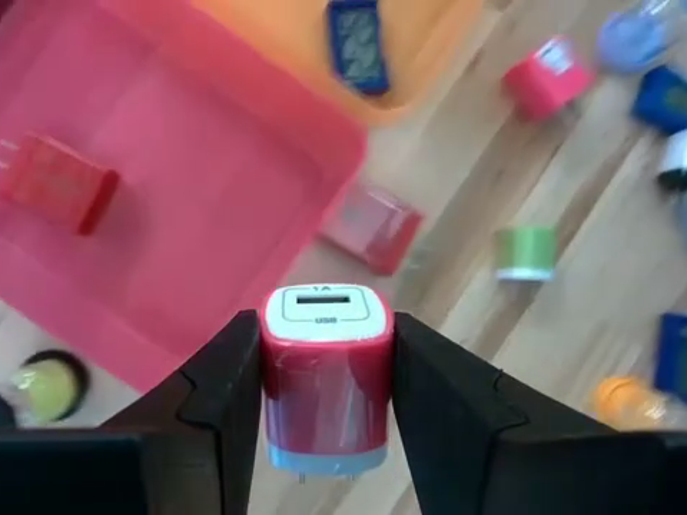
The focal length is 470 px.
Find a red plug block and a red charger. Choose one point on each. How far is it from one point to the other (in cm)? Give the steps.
Red plug block: at (548, 79), depth ≈ 29.2 cm
Red charger: at (325, 321), depth ≈ 9.9 cm
Difference in the image plane ≈ 20.7 cm
Depth difference = 29.2 - 9.9 = 19.3 cm
Total distance = √(difference in the image plane² + depth difference²) = √(20.7² + 19.3²) = 28.3 cm
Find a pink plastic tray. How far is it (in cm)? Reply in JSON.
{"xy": [234, 150], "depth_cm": 31.3}
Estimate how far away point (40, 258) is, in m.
0.304
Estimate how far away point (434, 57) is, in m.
0.321
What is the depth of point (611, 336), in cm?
32.6
